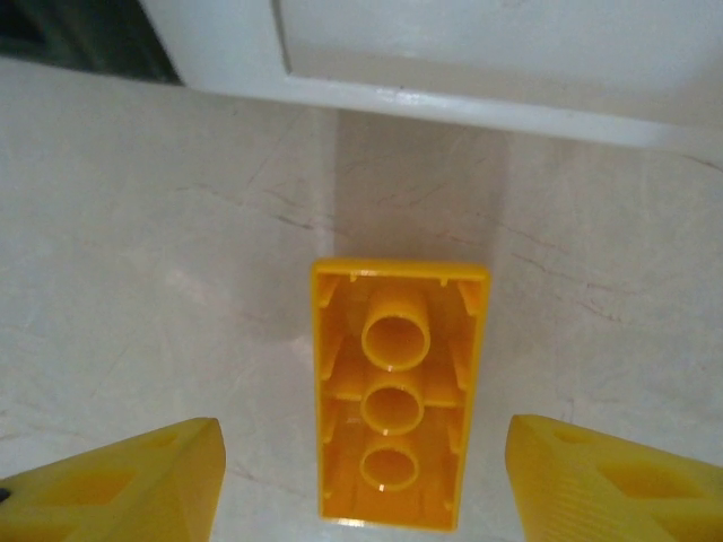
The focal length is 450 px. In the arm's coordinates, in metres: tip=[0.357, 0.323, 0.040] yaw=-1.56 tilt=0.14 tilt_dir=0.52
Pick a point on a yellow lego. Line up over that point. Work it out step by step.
Yellow lego: at (398, 396)
Going straight down, the gripper lands at: (363, 433)
Offset right in the image ≈ 0.007 m
Offset up in the image ≈ 0.008 m
Image right, in the arm's axes = (cos(yaw), sin(yaw)) = (cos(-1.56), sin(-1.56)) = (0.011, -1.000)
Image up, in the arm's axes = (-sin(yaw), cos(yaw)) = (1.000, 0.011)
Move = offset right * image right + offset up * image up = 0.007 * (0.011, -1.000) + 0.008 * (1.000, 0.011) = (0.008, -0.007) m
Target = tip + move = (0.357, 0.323) + (0.008, -0.007) = (0.365, 0.316) m
Length of the move = sqrt(0.008^2 + (-0.007)^2) = 0.011 m
Lined up to begin with (within 0.02 m)? 0.011 < 0.02, so yes
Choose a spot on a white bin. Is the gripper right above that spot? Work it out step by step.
White bin: at (487, 46)
Going straight down, the gripper lands at: (363, 433)
Offset right in the image ≈ 0.017 m
Offset up in the image ≈ 0.071 m
Image right, in the arm's axes = (cos(yaw), sin(yaw)) = (cos(-1.56), sin(-1.56)) = (0.011, -1.000)
Image up, in the arm's axes = (-sin(yaw), cos(yaw)) = (1.000, 0.011)
Move = offset right * image right + offset up * image up = 0.017 * (0.011, -1.000) + 0.071 * (1.000, 0.011) = (0.071, -0.016) m
Target = tip + move = (0.357, 0.323) + (0.071, -0.016) = (0.428, 0.307) m
Length of the move = sqrt(0.071^2 + (-0.016)^2) = 0.073 m
Lined up (within 0.02 m)? 0.073 >= 0.02, so no
